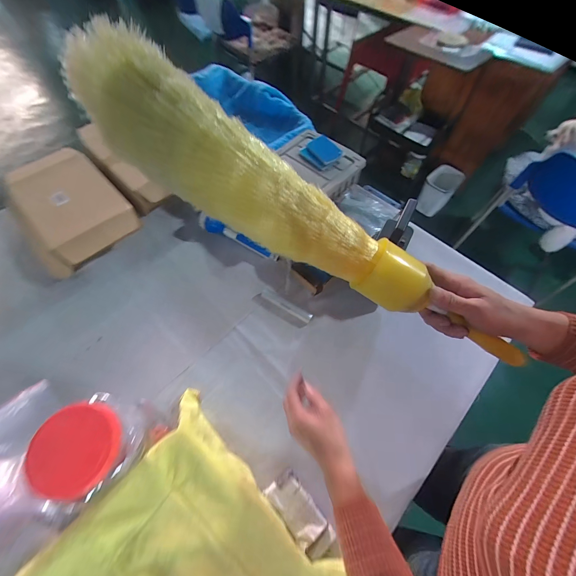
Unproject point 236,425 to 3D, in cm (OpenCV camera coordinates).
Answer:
(-10.1, 27.0, 52.8)

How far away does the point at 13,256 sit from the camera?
2.289 feet

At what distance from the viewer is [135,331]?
614 millimetres

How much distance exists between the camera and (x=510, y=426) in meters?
0.616

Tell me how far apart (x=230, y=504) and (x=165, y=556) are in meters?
0.101

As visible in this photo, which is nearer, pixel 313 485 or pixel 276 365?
pixel 313 485

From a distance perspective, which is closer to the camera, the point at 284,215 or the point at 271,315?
the point at 284,215

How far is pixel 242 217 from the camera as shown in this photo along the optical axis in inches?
10.99

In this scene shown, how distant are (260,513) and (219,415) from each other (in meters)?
0.194

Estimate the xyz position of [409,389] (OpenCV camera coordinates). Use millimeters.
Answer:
(257, 215, 572)

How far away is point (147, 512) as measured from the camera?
38.4 centimetres

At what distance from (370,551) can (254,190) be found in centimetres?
38.1

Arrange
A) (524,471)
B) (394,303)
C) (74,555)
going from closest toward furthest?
(524,471)
(394,303)
(74,555)

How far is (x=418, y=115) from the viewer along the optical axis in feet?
6.150

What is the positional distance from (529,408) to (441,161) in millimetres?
1825

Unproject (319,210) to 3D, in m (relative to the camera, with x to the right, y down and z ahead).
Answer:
(0.032, -0.080, 0.278)

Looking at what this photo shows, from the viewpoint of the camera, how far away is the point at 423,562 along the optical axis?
16.93 inches

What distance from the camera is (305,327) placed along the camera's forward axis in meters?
0.626

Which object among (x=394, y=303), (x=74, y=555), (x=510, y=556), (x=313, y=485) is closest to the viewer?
(x=510, y=556)

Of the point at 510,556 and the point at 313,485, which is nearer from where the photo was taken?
the point at 510,556

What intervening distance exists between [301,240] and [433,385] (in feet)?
1.602

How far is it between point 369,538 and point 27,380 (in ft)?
2.265

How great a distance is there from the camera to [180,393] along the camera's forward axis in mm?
561
